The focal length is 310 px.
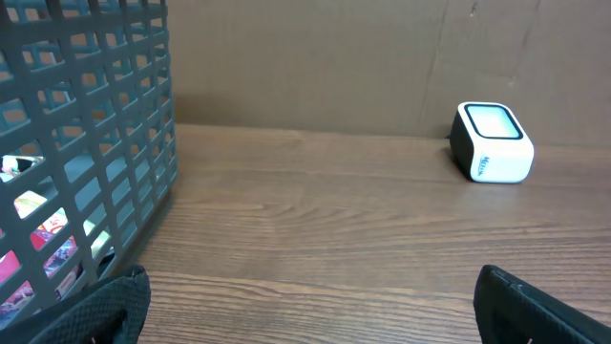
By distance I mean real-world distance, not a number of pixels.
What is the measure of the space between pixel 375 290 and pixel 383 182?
202mm

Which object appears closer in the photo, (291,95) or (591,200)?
(591,200)

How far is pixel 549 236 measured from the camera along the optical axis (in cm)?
36.9

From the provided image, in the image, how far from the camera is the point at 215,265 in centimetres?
31.7

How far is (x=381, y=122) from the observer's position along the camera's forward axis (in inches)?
24.07

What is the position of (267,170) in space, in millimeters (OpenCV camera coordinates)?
(-61, -3, 482)

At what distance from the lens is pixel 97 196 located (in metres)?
0.21

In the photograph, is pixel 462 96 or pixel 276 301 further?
pixel 462 96

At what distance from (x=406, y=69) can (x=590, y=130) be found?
375mm

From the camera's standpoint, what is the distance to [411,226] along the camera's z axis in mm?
377

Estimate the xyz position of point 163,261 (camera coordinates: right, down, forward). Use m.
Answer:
(-0.148, 0.091, 0.318)

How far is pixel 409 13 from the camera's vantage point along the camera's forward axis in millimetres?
513

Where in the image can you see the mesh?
(39, 210)

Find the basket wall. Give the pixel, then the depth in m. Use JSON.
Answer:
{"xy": [95, 143], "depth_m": 0.204}

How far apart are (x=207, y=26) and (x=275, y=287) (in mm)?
475

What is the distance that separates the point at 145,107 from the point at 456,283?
0.34 metres

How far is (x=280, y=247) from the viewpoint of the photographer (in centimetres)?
34.1

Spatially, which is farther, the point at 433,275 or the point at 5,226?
the point at 433,275

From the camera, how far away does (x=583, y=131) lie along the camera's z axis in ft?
1.92
